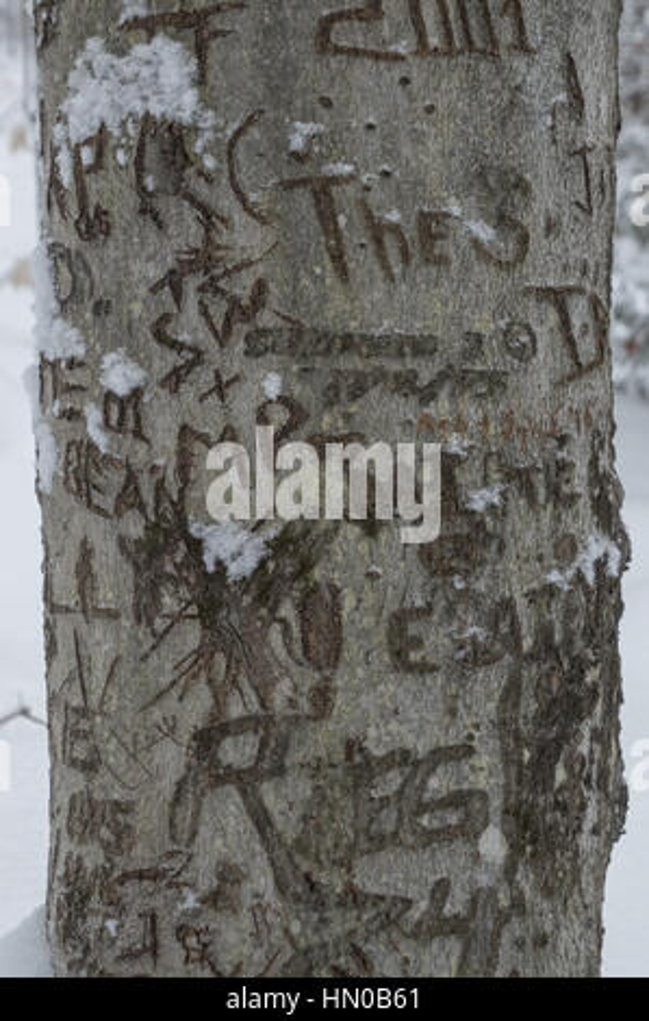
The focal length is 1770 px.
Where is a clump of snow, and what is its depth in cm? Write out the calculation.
Pixel: (131, 94)
Edges: (61, 109), (196, 79)
Apparent size = √((196 − 61)² + (109 − 79)²) = 138 px
True size ≈ 11.0 cm
Depth = focal length × true size ÷ apparent size = 1770 × 11.0 ÷ 138 = 141.1 cm
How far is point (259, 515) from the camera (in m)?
1.40
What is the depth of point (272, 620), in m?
1.41
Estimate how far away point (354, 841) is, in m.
1.41
